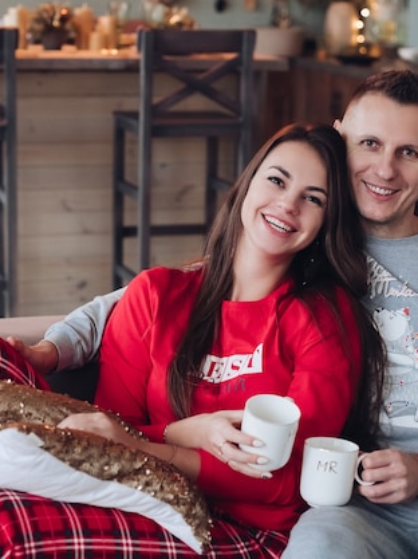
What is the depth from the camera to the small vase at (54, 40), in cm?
428.1
